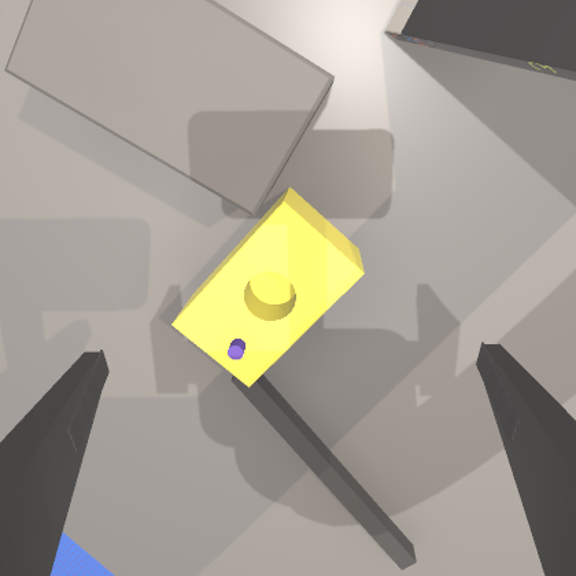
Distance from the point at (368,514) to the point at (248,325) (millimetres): 130
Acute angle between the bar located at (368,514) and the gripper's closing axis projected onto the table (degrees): 52
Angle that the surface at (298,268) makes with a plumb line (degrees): 90
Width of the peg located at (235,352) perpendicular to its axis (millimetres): 6
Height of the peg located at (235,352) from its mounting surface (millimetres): 7
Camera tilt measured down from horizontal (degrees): 69
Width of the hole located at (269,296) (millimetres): 21
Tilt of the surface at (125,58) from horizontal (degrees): 0
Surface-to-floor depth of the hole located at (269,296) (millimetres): 18
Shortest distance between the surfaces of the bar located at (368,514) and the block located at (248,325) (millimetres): 7
